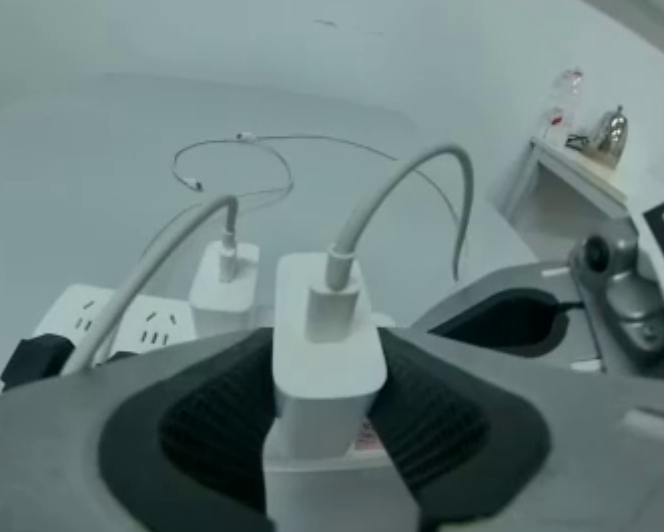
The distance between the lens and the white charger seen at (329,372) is 9cm.
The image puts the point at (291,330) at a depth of 10cm.
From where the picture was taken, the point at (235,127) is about 52cm away.
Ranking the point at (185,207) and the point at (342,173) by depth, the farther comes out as the point at (342,173).
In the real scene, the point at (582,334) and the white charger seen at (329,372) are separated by 12cm, point to point.
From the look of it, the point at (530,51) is 78cm from the camera.
